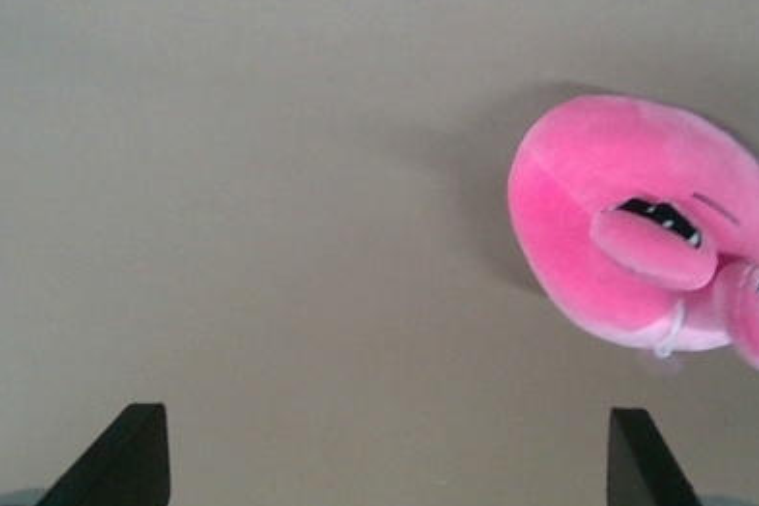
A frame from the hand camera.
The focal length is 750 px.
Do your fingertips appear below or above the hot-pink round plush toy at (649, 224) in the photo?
below
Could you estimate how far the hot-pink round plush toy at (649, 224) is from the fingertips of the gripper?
about 0.236 m
